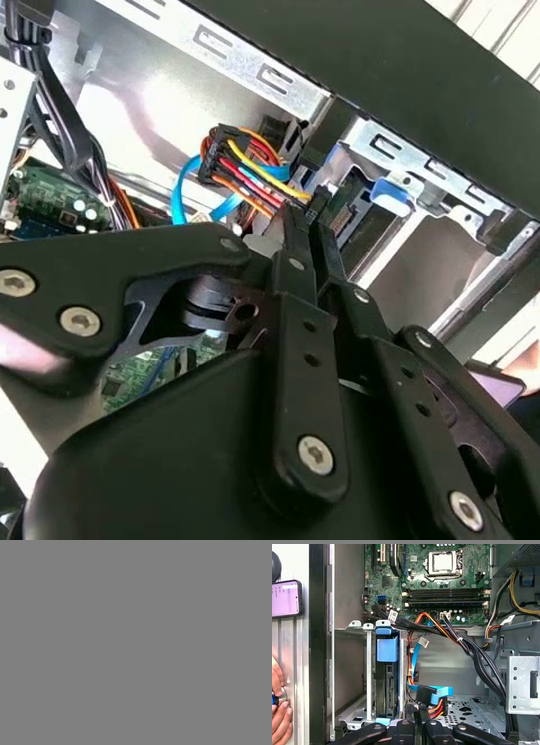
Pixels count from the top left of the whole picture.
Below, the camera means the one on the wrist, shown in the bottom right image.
[request] What is the depth value of the phone at (286, 598)? Report lengths in mm. Leave out the unit.
[reply] 364
[request] Report the depth value at the disk at (388, 682). Report lengths in mm. Leave out the unit.
[reply] 196
[request] How far is the disk at (388, 682) located from the phone at (286, 598)? Report lengths in mm. Leave out the unit.
[reply] 332
[request] Work out how far the spot at pixel (352, 690) is from the spot at pixel (404, 557). Report lengths in mm. Leave out the unit.
[reply] 265
[request] Which one is more distant from the lens: the spot at pixel (288, 703) or the spot at pixel (339, 724)?
[reply] spot at pixel (288, 703)
[request] How far does the camera sit from the spot at pixel (448, 661)? Report lengths in mm. Leave out the unit.
[reply] 338
[request] Is the spot at pixel (352, 690) in excess of 500 mm from the lens? True or false?
[reply] false
[request] I want to know how far the spot at pixel (463, 679) is from the camera. Report lengths in mm. Leave out the unit.
[reply] 334
